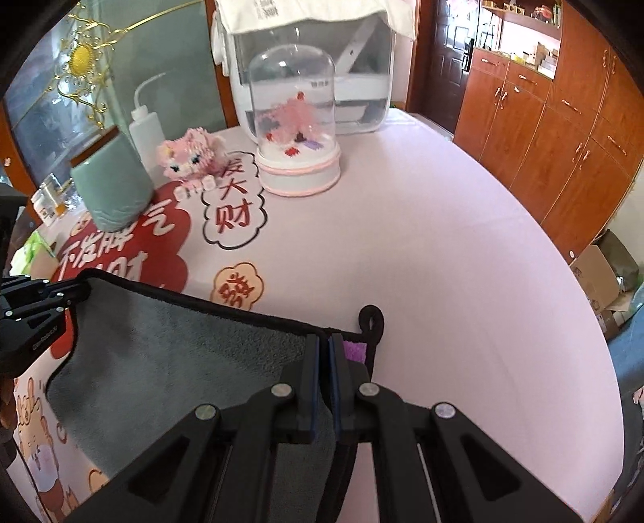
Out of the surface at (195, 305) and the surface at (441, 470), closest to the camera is the surface at (441, 470).
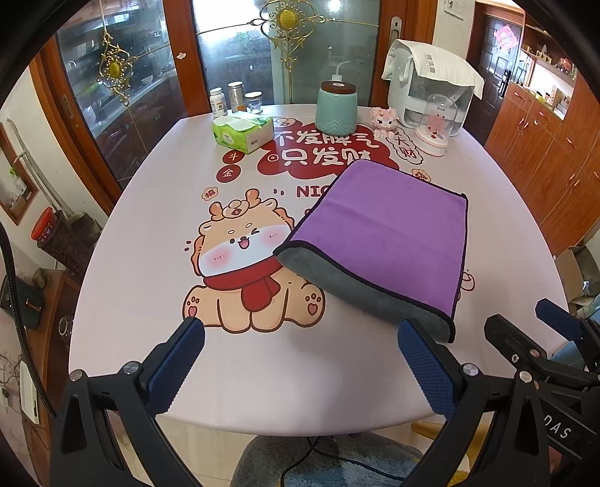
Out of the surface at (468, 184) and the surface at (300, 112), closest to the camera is the surface at (468, 184).
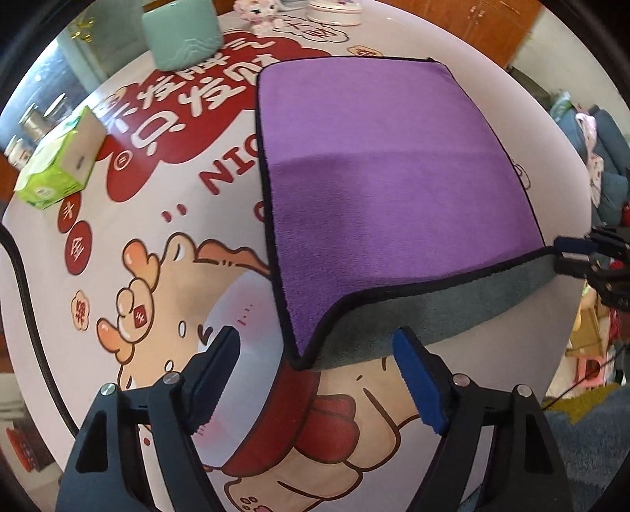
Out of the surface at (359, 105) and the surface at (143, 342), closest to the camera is the surface at (143, 342).
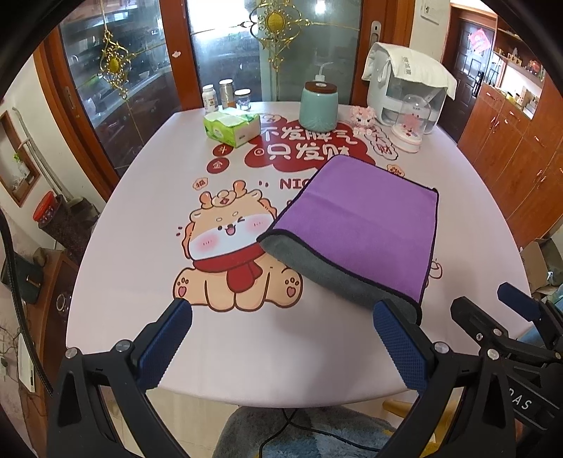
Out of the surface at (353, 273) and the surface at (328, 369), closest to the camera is the surface at (328, 369).
